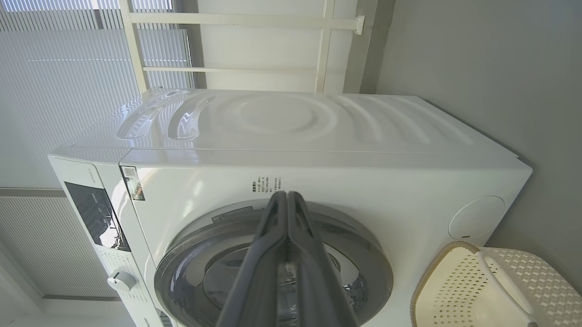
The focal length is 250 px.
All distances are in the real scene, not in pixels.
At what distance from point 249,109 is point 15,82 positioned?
1.213 m

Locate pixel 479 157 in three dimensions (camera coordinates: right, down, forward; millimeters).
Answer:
(319, -10, 425)

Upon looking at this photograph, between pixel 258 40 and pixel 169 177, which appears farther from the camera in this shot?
pixel 258 40

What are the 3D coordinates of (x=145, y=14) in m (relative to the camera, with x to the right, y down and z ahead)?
(-0.520, -0.534, 0.828)

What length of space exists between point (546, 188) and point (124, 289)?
809 millimetres

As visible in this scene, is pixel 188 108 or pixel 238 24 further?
pixel 238 24

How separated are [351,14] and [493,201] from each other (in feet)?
2.919

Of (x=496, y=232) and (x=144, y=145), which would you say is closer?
(x=144, y=145)

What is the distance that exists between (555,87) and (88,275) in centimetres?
232.8

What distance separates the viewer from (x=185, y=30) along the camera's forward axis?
0.934m

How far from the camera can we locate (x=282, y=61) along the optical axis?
1.024 metres

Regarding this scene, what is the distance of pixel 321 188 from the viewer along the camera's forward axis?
1.302 ft

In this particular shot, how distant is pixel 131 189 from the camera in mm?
376

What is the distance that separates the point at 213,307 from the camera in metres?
0.532

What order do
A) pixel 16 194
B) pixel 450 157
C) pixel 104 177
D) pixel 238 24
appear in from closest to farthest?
pixel 104 177
pixel 450 157
pixel 238 24
pixel 16 194

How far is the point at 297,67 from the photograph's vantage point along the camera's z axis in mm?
1041

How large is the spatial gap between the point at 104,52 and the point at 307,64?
84.7cm

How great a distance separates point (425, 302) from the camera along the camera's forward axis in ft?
1.789

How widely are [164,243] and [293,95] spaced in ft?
1.492

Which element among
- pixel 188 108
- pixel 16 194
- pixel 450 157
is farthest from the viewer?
pixel 16 194

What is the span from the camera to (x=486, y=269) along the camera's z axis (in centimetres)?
36.3

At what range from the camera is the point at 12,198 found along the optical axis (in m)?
1.239

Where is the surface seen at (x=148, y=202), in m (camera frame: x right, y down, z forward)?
(-0.231, 0.063, 0.391)
